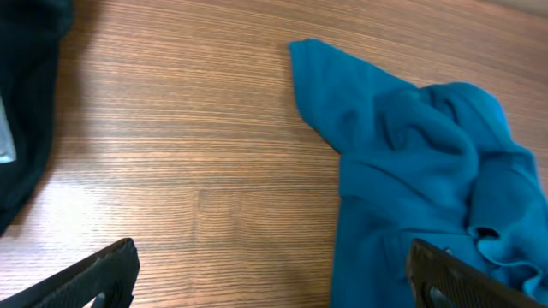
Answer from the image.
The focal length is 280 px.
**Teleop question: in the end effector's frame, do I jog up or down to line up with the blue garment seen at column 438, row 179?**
down

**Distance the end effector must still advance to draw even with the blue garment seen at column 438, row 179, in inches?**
about 5in

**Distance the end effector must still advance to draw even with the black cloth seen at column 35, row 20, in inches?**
about 6in

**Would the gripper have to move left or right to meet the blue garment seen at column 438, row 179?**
right

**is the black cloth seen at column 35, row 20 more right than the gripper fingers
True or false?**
false

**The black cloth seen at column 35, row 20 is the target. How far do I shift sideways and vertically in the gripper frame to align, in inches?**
left by 7in, up by 3in

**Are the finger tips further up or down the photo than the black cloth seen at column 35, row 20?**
down

